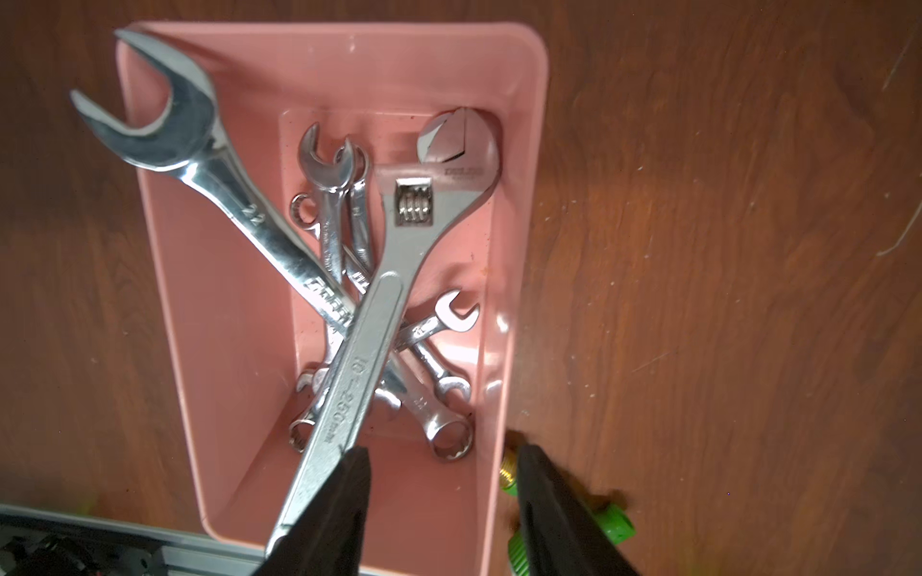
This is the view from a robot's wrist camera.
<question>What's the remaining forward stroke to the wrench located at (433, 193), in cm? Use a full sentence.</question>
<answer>The forward offset of the wrench located at (433, 193) from the gripper's fingertips along the approach axis is 9.8 cm.</answer>
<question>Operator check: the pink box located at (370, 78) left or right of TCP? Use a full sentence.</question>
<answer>Aligning the TCP with the pink box located at (370, 78) requires a shift to the left.</answer>
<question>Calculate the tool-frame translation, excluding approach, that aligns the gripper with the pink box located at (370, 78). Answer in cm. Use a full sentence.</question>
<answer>To line the gripper up with the pink box located at (370, 78) in its own frame, it should move 3.7 cm left and 10.0 cm up.</answer>
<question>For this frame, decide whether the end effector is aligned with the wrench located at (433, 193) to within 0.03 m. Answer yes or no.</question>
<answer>No</answer>
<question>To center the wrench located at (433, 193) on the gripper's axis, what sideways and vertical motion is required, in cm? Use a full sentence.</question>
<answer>To center the wrench located at (433, 193) on the tool axis, the gripper moves 0.9 cm left and 5.4 cm up.</answer>
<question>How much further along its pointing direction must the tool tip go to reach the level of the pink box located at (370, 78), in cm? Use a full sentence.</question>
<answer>The approach depth from the fingertips to the pink box located at (370, 78) is about 10.3 cm.</answer>
